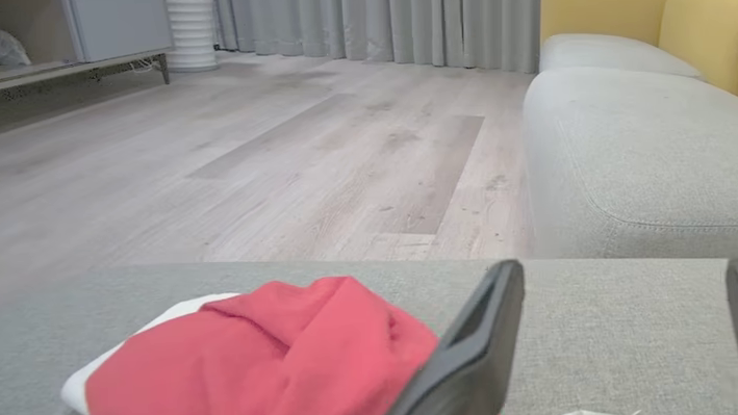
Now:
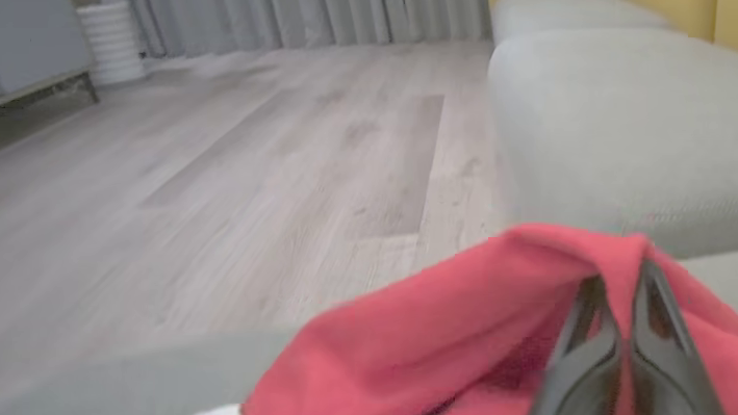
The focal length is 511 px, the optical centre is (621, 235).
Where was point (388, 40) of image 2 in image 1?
[443, 63]
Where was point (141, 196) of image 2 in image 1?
[191, 168]
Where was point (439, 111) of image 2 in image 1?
[476, 131]
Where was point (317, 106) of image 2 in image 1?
[366, 113]
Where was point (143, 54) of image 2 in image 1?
[217, 46]
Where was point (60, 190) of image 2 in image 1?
[120, 153]
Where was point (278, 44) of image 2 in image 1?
[341, 54]
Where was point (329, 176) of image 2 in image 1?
[364, 174]
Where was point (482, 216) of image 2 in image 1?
[497, 228]
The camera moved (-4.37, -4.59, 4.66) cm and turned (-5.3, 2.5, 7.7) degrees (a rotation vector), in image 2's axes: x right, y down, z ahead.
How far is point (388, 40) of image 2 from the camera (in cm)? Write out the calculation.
Same point in image 1: (443, 63)
Lens distortion: small
Without the rotation = (443, 63) rotated by (5.3, -2.5, -7.7) degrees = (385, 34)
Disparity in y = 34 - 40 = -6 px, too small to triangulate
Depth by eye ~ 311.6 cm
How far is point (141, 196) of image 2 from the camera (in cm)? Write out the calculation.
Same point in image 1: (191, 168)
Lens distortion: too large to triangulate
Depth by eye ~ 128.3 cm
